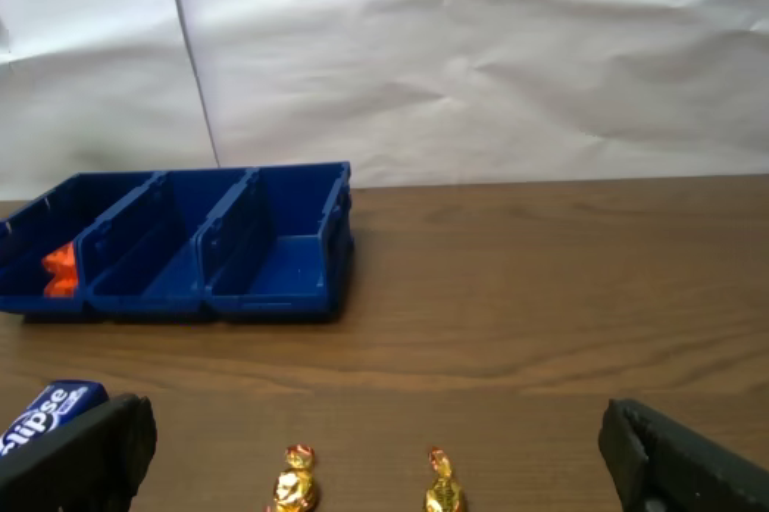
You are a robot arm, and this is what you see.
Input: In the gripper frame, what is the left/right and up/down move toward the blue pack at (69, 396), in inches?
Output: left: 7.9 / down: 5.8
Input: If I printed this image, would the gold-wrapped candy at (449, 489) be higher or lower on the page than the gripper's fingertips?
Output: lower
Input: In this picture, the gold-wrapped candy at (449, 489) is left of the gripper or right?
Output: right
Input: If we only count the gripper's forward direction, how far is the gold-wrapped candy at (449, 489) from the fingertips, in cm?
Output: 8.3
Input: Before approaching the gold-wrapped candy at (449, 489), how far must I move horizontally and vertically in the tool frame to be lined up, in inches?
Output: right: 1.2 / down: 5.7
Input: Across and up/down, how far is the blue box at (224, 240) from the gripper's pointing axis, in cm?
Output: left: 13.1 / down: 9.9
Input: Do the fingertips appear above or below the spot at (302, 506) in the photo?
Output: above
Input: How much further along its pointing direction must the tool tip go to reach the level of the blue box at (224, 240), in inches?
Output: 10.4
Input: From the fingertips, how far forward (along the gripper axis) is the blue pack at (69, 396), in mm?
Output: 144
